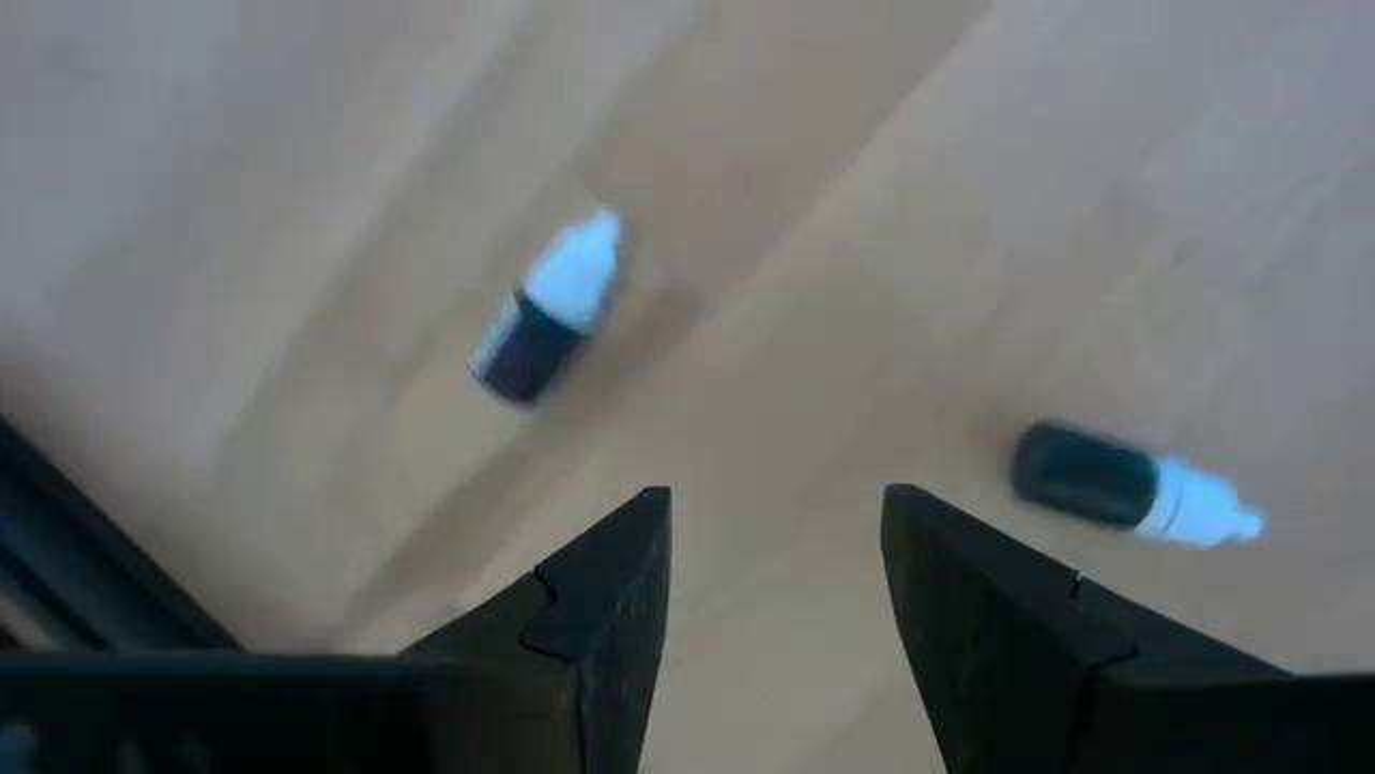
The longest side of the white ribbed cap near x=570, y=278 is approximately 3cm.
